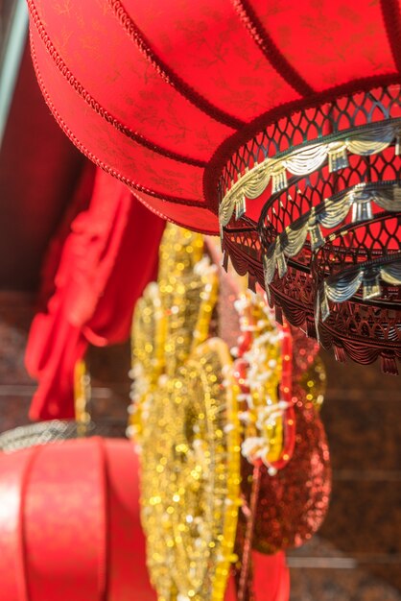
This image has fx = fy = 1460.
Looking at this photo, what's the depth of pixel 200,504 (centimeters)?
~181.9 cm
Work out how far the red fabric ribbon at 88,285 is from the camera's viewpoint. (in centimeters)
~247.4 cm
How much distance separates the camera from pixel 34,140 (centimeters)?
~270.8 cm
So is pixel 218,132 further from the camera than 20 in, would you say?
yep
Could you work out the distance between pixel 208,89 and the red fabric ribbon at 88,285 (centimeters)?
~130.6 cm
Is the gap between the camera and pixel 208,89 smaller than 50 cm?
nope
